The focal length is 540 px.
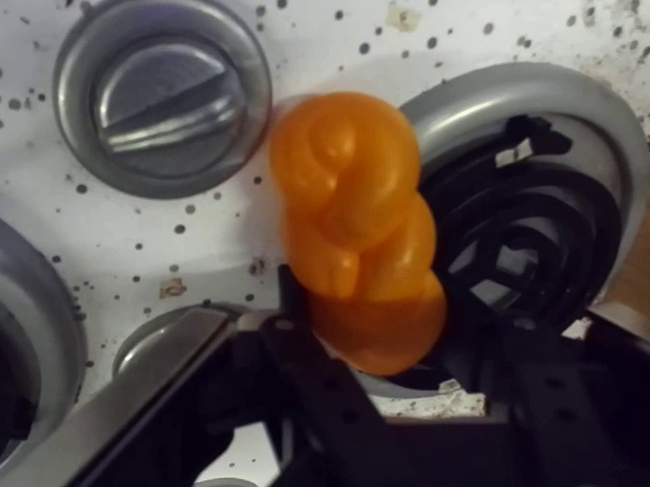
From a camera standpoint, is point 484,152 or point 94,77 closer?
point 94,77

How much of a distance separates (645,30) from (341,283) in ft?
0.37

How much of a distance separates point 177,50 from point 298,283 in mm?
67

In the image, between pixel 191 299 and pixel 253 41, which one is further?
pixel 191 299

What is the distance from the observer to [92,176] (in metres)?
0.13

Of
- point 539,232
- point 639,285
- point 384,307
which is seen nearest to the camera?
point 384,307

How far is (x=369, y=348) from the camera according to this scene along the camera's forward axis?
14.1 centimetres

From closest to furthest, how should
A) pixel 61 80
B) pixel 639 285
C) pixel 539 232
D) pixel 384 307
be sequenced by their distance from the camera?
pixel 61 80, pixel 384 307, pixel 539 232, pixel 639 285

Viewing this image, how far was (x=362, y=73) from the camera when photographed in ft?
0.45

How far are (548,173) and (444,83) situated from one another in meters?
0.04

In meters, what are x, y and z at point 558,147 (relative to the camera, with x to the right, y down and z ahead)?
(0.063, -0.026, 0.153)

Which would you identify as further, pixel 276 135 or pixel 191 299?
pixel 191 299

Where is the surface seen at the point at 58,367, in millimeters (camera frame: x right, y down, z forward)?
(-77, 36, 149)

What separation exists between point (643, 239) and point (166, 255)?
0.554 ft

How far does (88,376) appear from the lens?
16.6 cm

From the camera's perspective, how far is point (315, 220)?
0.440 feet

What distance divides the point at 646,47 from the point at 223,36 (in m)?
0.12

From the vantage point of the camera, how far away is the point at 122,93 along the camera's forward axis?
11.5 cm

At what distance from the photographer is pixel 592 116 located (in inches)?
6.14

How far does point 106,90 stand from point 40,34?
1.7 cm

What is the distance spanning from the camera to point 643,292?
0.21 m

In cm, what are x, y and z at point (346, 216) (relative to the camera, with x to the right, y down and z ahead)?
(0.5, -0.6, 12.8)

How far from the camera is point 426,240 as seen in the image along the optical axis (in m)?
0.14
